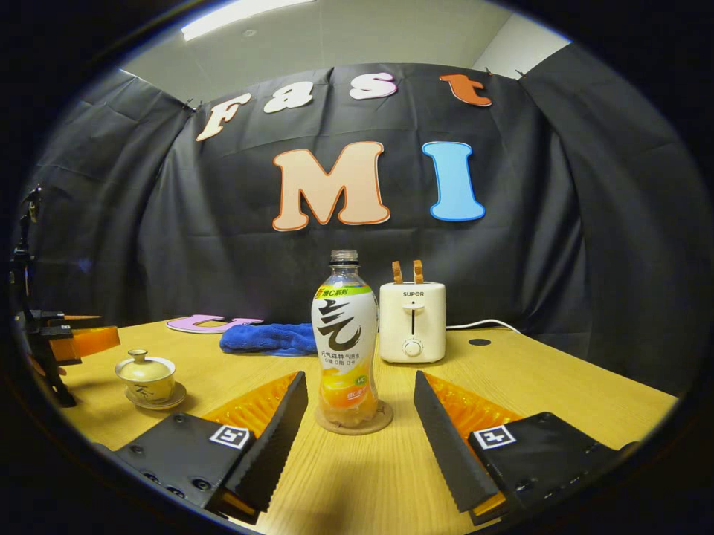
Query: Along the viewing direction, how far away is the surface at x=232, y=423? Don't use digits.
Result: three inches
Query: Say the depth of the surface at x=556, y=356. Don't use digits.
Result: thirteen inches
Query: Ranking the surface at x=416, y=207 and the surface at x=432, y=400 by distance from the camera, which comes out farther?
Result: the surface at x=416, y=207
